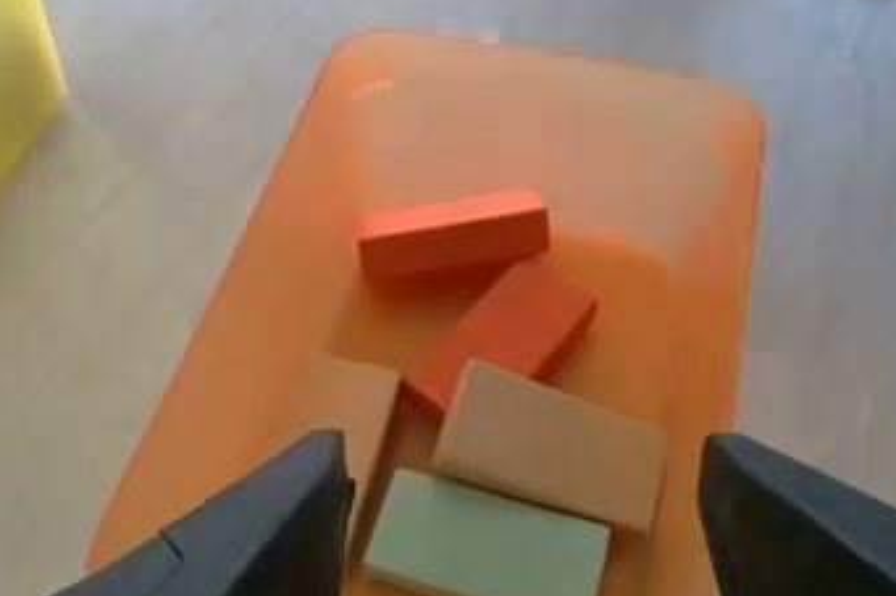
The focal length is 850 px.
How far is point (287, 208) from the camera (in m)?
0.235
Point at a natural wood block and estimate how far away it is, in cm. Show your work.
Location: (539, 447)
Edges: (449, 412), (657, 488)
Size in the image = sqrt((657 - 449)**2 + (488 - 412)**2) = 221 px
Actual size ~ 5.9 cm
Distance = focal length * actual size / size in the image = 850 * 5.9 / 221 = 22.7 cm
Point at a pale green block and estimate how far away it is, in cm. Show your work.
Location: (505, 557)
Edges: (375, 520), (598, 584)
Size in the image = sqrt((598 - 375)**2 + (584 - 520)**2) = 232 px
Actual size ~ 6.0 cm
Distance = focal length * actual size / size in the image = 850 * 6.0 / 232 = 22.0 cm
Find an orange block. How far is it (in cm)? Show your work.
Location: (487, 229)
Edges: (360, 250), (547, 219)
Size in the image = sqrt((547 - 360)**2 + (250 - 219)**2) = 190 px
Actual size ~ 5.9 cm
Distance = focal length * actual size / size in the image = 850 * 5.9 / 190 = 26.4 cm
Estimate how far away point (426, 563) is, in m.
0.223
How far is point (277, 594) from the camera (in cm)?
7.8
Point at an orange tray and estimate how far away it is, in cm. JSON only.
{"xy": [442, 119], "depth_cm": 27.0}
